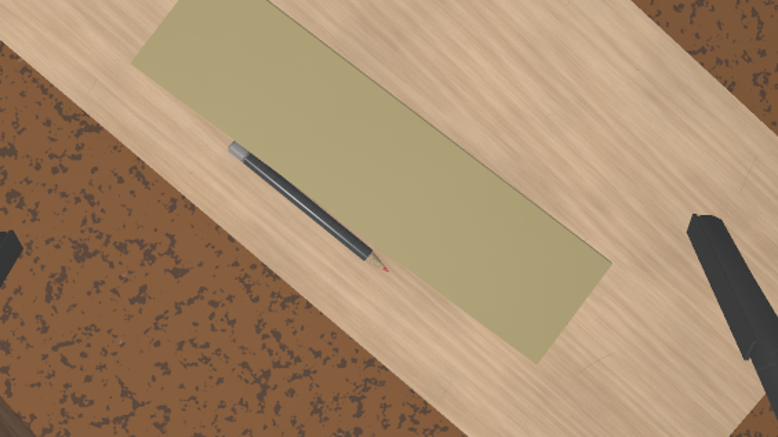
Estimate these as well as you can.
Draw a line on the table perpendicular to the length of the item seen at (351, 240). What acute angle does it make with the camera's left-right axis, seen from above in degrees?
About 50°.

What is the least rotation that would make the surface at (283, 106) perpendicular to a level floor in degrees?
About 90°.

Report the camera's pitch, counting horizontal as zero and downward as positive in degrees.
About 84°.

